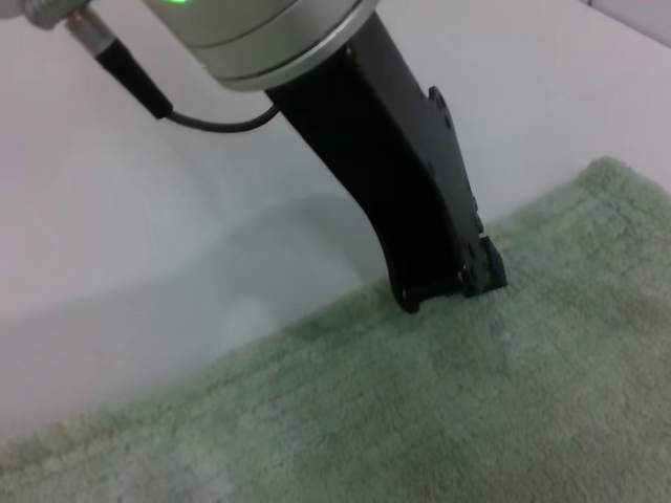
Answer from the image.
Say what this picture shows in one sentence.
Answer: A black robot gripper on a silver arm is touching or hovering just over a soft grey-green cloth on a white surface.
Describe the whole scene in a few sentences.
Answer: A silver robot arm end with a black gripper and a black cable reaches in from the top of the view. Below it, a fuzzy grey-green cloth lies across a plain white surface, with its edge running diagonally. A soft shadow falls on the white surface, and a bit of green light shows at the top.
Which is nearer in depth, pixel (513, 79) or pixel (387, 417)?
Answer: pixel (387, 417)
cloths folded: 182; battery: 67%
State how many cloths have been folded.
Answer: 182 cloths have been folded.
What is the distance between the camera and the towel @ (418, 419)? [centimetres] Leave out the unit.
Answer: 23.1
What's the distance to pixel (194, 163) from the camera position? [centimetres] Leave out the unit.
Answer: 34.5
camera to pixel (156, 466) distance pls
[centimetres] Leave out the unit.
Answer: 22.0
